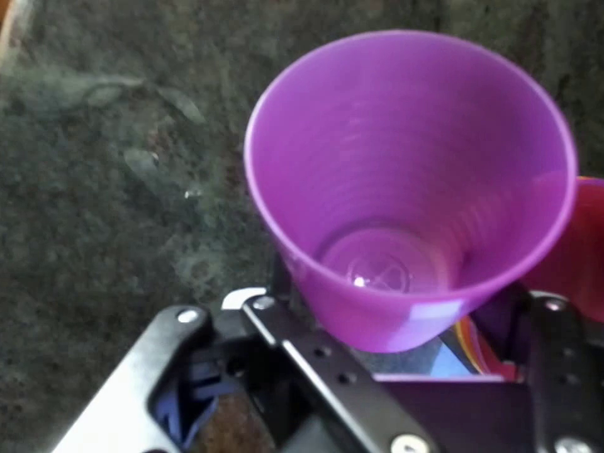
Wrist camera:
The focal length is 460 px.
Of the spot at pixel x=160, y=87 and the purple cup at x=409, y=189, the camera is closer to the purple cup at x=409, y=189.
From the viewpoint of this photo, the worktop at x=107, y=219 is 0.237 m away.
The range from the camera to the spot at pixel x=324, y=130 is 0.141 m.
In this photo, of the spot at pixel x=80, y=342 and the spot at pixel x=585, y=396, the more distant one is the spot at pixel x=80, y=342.
